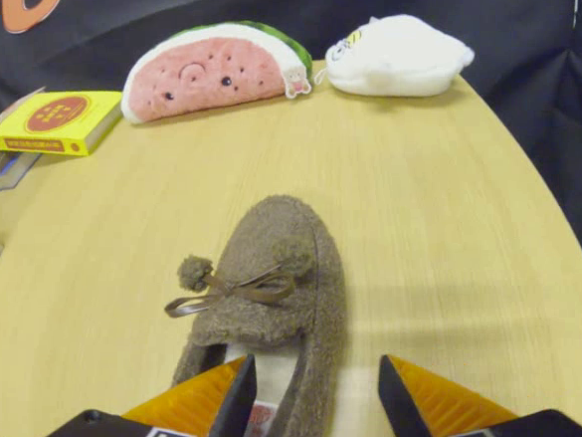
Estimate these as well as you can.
Question: Is a white plush visible?
Answer: yes

Question: Can the camera see the pale wooden table right now?
Answer: yes

Question: What's the range from the camera to the watermelon-slice plush at (211, 74)? Measure in centimetres. Spell it out. Not visible? Then just say not visible.
Answer: forty-one centimetres

